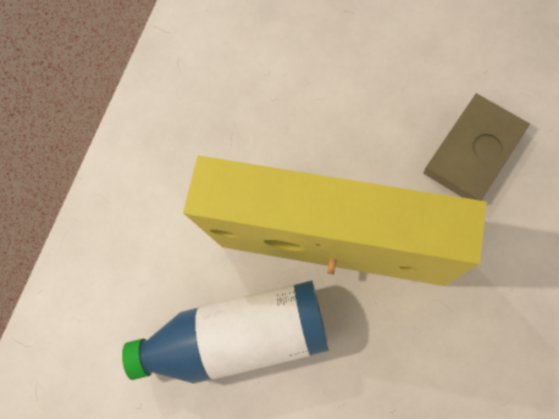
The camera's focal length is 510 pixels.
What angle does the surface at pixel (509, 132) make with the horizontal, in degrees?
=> 0
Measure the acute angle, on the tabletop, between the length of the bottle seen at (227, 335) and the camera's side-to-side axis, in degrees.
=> 12
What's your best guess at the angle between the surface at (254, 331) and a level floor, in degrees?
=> 6
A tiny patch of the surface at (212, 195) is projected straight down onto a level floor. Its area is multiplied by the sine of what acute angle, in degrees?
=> 90
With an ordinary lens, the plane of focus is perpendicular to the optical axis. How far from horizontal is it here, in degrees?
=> 17
